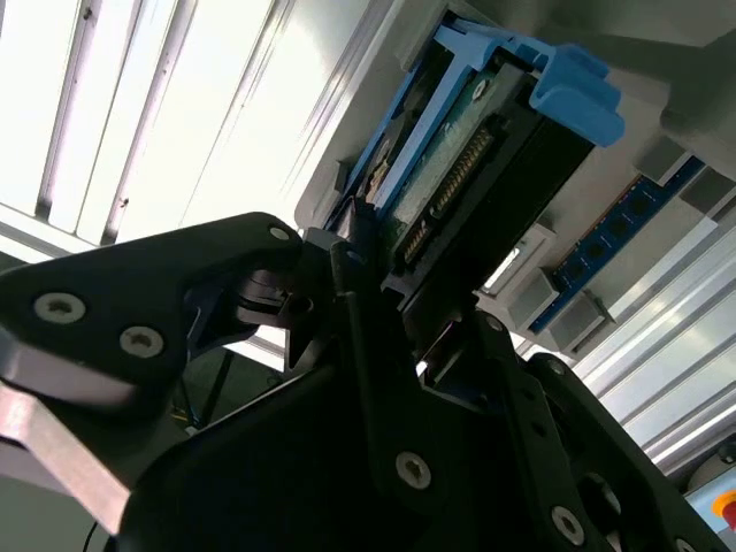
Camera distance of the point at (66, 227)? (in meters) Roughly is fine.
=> 0.28 meters.
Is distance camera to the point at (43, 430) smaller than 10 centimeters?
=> Yes.
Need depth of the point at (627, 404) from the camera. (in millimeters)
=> 355 millimeters.
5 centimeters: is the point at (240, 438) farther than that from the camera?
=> Yes.
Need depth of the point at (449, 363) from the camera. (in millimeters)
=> 119 millimeters.
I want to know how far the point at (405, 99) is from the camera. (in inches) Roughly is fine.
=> 7 inches.
